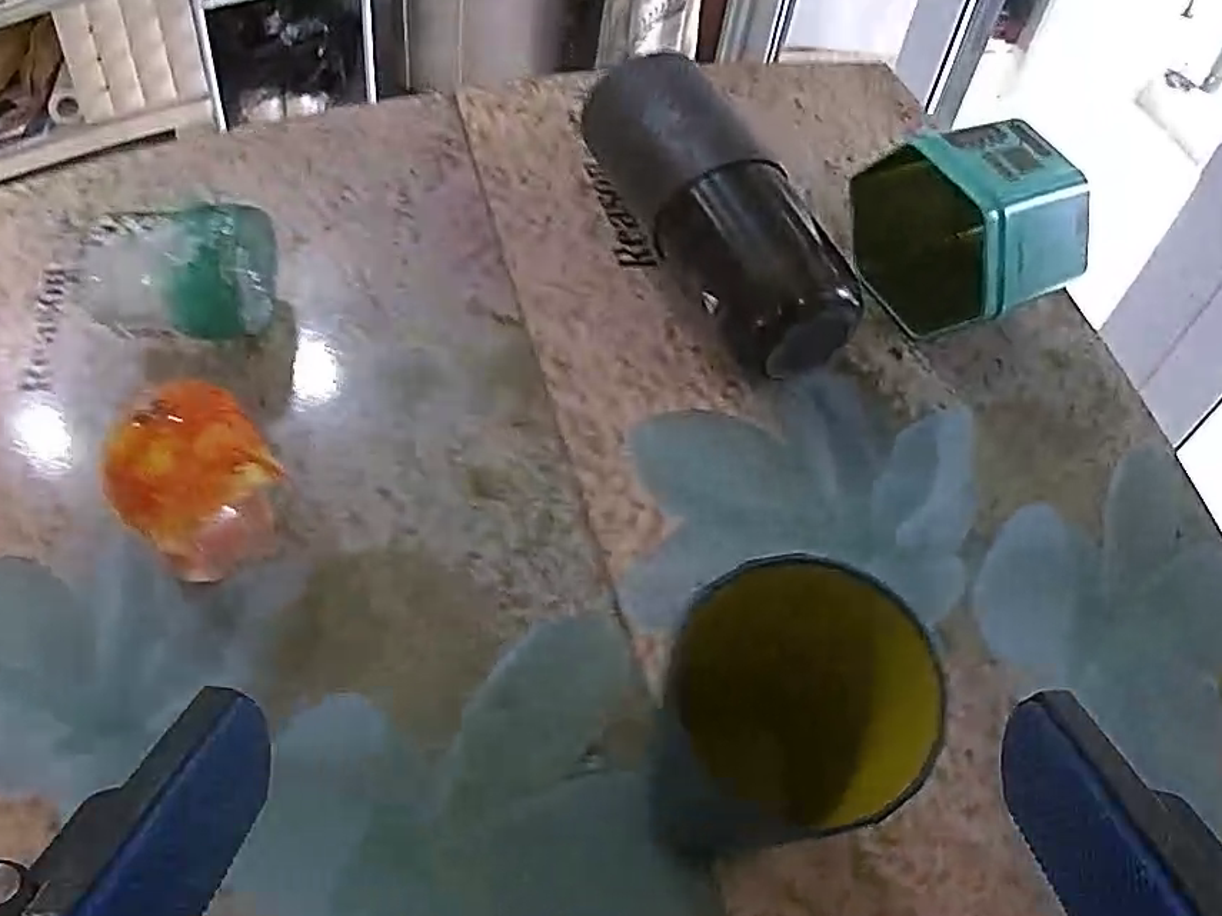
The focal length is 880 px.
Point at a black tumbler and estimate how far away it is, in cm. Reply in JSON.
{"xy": [719, 209], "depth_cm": 40.6}
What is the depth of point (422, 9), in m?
1.607
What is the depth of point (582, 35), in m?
1.849
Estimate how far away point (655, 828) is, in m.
0.310
